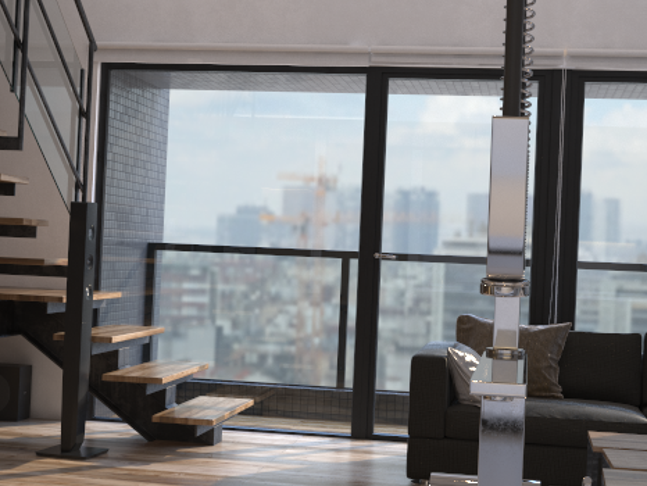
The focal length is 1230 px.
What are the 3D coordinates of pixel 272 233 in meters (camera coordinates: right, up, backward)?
(-0.28, 0.05, -6.87)

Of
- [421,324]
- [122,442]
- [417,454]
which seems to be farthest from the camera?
[421,324]

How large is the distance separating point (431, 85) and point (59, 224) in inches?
88.4

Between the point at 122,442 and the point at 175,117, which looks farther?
the point at 175,117

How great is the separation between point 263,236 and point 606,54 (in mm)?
2099

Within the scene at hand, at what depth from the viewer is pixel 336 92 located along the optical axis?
6824 mm

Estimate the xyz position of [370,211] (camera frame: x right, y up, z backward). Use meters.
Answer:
(0.26, 0.17, -6.77)

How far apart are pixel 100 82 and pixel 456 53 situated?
203 centimetres

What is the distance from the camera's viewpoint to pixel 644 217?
656 centimetres

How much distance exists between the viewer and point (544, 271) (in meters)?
6.59

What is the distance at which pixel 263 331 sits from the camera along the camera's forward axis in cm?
687

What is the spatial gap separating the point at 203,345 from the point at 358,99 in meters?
1.63

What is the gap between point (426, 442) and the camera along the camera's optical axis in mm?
5431

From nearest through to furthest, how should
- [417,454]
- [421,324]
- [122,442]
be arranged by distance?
[417,454] < [122,442] < [421,324]

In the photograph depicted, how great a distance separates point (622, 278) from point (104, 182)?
9.62 feet

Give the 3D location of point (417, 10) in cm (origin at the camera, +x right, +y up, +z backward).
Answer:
(51, 127, -669)

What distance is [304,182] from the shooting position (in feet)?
22.5

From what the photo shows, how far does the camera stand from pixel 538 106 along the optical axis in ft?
21.8

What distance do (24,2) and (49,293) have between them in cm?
170

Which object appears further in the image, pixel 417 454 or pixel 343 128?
pixel 343 128

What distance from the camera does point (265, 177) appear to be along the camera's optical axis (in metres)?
6.88

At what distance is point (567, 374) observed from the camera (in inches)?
237

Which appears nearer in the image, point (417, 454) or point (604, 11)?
point (417, 454)
